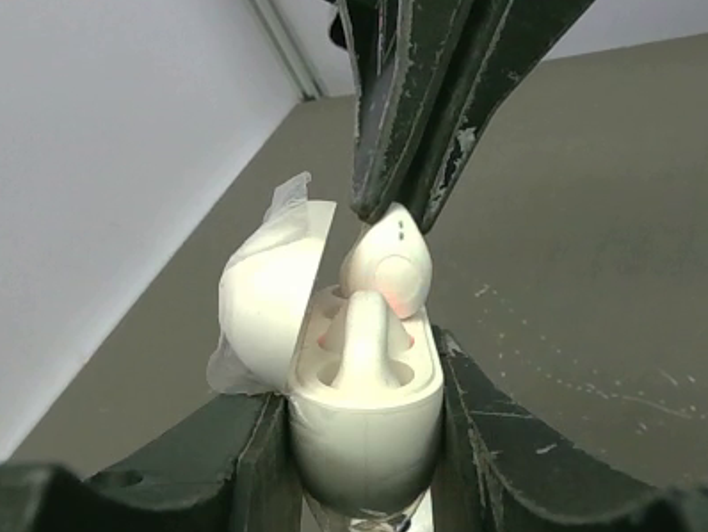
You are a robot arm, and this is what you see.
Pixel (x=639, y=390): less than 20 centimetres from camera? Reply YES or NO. NO.
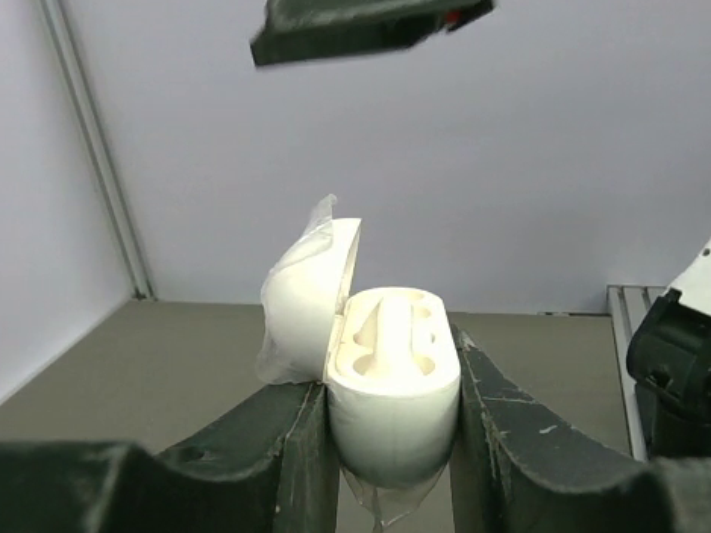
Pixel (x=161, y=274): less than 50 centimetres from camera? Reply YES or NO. NO.
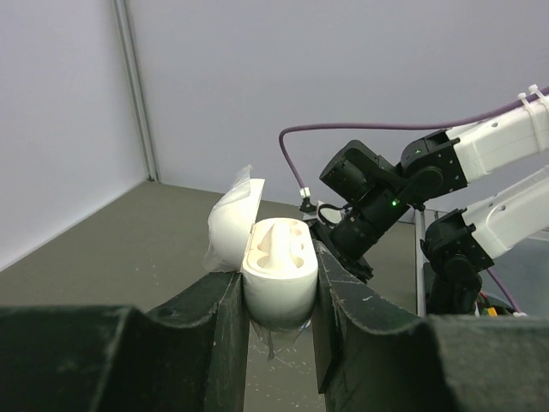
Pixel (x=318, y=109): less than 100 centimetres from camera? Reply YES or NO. YES.
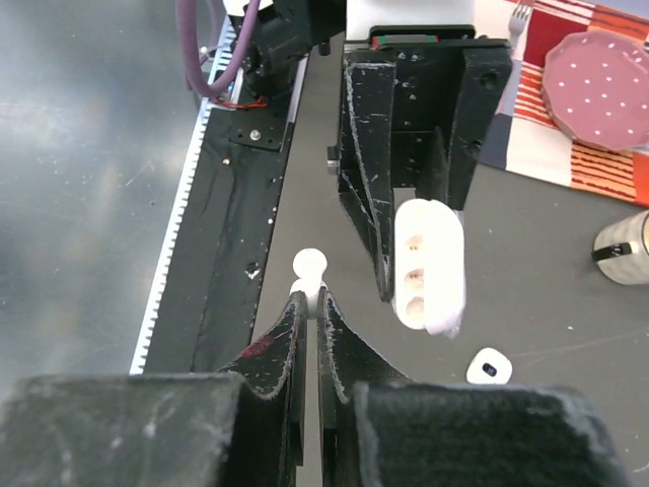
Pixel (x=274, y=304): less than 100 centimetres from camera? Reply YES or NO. YES.
